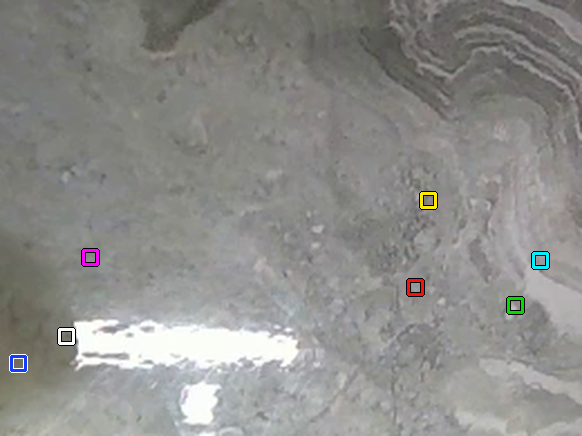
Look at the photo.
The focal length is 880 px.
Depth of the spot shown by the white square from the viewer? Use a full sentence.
The depth of the spot shown by the white square is 108 millimetres.
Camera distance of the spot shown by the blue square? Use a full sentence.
Along the camera's viewing axis, the spot shown by the blue square is 107 millimetres out.
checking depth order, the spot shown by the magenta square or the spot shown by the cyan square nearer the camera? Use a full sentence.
From the camera's viewpoint, the closer of the spot shown by the magenta square and the spot shown by the cyan square is the spot shown by the magenta square.
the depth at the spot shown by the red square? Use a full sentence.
The depth at the spot shown by the red square is 128 millimetres.
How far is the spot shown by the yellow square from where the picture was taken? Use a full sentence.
From the viewpoint of this photo, the spot shown by the yellow square is 122 millimetres away.
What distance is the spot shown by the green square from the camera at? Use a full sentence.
Along the camera's viewing axis, the spot shown by the green square is 139 millimetres out.
